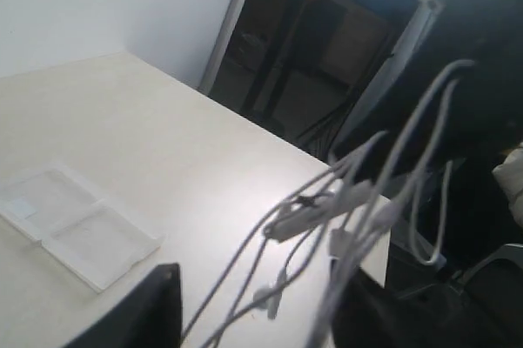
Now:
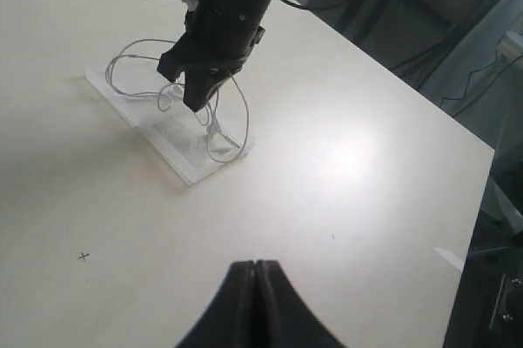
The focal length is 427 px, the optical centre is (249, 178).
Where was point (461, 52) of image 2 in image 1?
[359, 112]
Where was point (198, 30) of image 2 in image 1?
moved
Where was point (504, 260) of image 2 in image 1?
[434, 297]
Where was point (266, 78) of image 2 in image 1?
[173, 169]
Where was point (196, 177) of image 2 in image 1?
[106, 282]
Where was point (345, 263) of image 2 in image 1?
[267, 342]
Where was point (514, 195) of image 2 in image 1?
[428, 234]
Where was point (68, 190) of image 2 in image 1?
out of view
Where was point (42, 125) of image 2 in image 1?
out of view
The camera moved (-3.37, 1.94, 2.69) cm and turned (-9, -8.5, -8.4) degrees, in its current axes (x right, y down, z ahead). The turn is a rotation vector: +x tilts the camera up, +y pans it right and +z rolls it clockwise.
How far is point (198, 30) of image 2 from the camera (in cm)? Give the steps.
Same point in image 1: it moved, so can't triangulate
Depth by eye ≈ 37.6 cm
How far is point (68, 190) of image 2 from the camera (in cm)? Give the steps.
Same point in image 1: out of view, so can't triangulate
Depth by eye ≈ 38.7 cm
